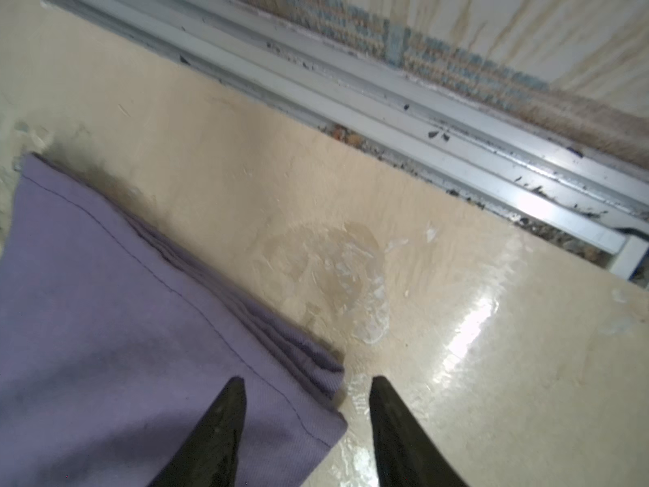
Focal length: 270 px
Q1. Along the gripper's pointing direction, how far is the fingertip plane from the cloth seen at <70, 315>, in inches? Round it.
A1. 3 in

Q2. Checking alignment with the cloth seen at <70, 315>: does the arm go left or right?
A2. left

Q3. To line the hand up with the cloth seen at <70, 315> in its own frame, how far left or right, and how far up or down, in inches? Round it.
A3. 6 in to the left, 1 in down

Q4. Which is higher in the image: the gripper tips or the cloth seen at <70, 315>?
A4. the cloth seen at <70, 315>

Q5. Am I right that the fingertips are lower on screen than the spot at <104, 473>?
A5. no

